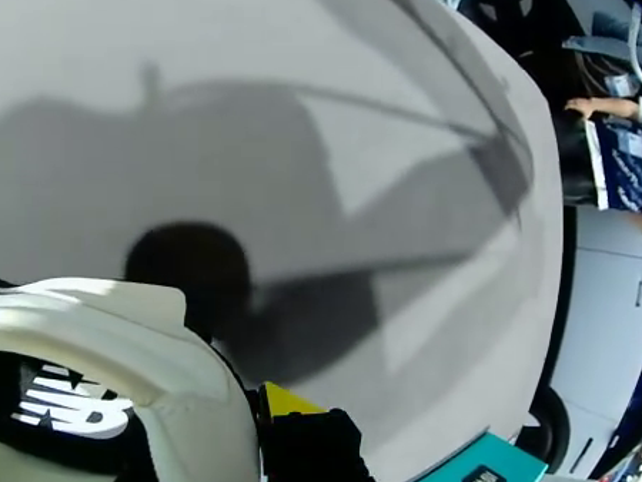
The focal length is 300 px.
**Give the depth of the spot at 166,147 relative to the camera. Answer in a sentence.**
Measured from the camera, the spot at 166,147 is 0.147 meters away.

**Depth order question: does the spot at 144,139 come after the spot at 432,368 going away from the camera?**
no

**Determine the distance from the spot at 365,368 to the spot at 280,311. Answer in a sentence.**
Measured point to point, the spot at 365,368 and the spot at 280,311 are 0.091 meters apart.

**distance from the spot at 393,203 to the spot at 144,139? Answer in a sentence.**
Measured in 3D, the distance from the spot at 393,203 to the spot at 144,139 is 0.175 meters.

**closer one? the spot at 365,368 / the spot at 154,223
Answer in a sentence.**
Of the spot at 154,223 and the spot at 365,368, the one nearer the lens is the spot at 154,223.

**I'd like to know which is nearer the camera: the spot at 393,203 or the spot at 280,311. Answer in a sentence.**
Between the spot at 393,203 and the spot at 280,311, the lens is nearest to the spot at 280,311.

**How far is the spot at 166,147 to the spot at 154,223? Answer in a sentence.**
Measured point to point, the spot at 166,147 and the spot at 154,223 are 0.044 meters apart.

